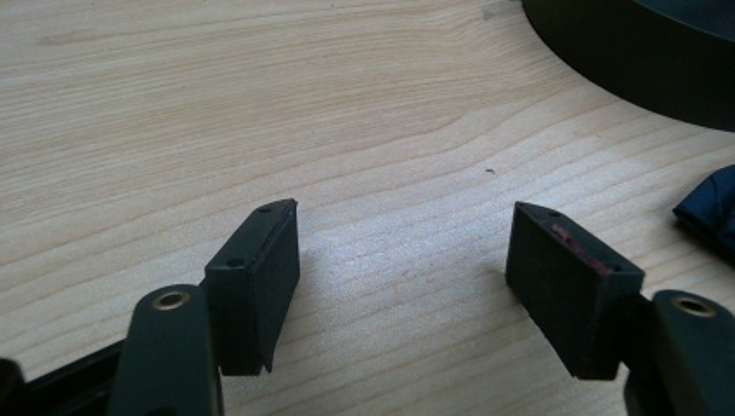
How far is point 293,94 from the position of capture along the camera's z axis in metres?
0.143

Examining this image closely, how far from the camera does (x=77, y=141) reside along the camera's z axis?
13.0 centimetres

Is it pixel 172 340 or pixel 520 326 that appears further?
pixel 520 326

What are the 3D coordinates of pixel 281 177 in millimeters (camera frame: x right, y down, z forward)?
(-28, -10, 124)

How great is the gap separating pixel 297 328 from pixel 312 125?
0.071m

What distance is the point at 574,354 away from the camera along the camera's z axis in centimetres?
7.0

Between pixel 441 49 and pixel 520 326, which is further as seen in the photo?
pixel 441 49

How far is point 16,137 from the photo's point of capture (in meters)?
0.131

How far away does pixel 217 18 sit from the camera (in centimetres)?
16.6

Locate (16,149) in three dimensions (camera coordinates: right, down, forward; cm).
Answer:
(-12.0, -2.0, 12.8)

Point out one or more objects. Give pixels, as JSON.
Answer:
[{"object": "tie", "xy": [706, 208]}]

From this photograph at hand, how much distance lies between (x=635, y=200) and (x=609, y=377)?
2.93 inches

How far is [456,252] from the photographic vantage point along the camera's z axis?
0.363ft

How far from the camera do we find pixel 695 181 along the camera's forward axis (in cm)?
12.3

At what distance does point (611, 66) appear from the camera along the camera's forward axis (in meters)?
0.138

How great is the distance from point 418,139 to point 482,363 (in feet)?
0.244

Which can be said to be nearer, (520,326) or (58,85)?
(520,326)

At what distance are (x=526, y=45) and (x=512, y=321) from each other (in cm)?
11.8
